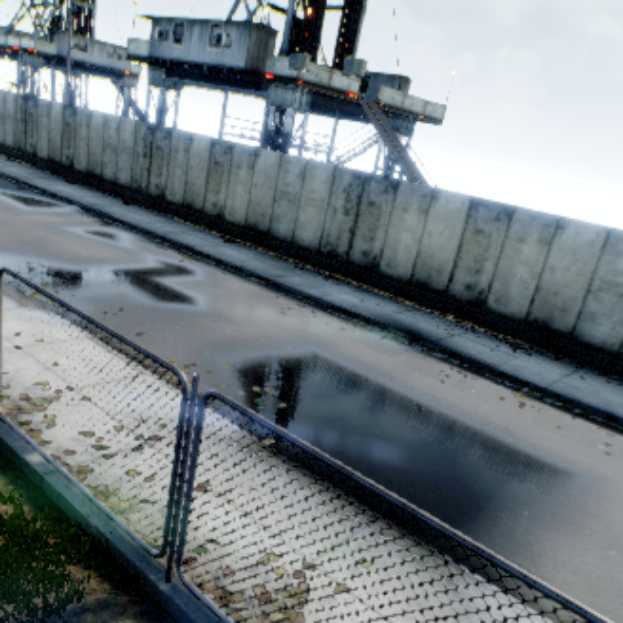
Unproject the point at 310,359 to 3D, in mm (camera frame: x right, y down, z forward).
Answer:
(-49, 1074, 13020)

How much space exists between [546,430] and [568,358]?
195 inches

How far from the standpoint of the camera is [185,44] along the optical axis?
1161 inches

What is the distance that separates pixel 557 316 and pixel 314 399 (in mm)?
8464

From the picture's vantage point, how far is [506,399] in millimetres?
13049

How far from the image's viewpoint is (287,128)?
91.6 feet

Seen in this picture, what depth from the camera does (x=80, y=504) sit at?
21.4 feet

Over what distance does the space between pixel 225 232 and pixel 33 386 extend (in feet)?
50.7

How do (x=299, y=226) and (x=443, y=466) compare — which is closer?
(x=443, y=466)

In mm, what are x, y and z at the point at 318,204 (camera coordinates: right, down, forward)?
(167, -3549, 20977)

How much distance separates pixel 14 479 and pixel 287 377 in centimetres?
581

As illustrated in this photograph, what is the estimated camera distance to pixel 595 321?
624 inches

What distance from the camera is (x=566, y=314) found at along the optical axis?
16255 mm

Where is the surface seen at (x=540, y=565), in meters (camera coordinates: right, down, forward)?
(2.86, 3.21, 7.56)

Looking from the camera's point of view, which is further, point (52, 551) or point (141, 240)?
point (141, 240)

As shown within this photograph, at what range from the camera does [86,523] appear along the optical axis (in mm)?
6324

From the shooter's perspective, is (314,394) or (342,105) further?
(342,105)

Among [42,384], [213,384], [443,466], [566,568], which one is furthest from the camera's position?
[213,384]

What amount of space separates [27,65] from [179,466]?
52420 millimetres

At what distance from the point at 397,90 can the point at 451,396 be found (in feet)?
91.5

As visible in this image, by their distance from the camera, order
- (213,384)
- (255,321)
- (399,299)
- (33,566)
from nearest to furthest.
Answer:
(33,566) < (213,384) < (255,321) < (399,299)

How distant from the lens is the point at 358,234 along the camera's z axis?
2008 cm

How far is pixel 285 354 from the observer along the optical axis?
1306 cm
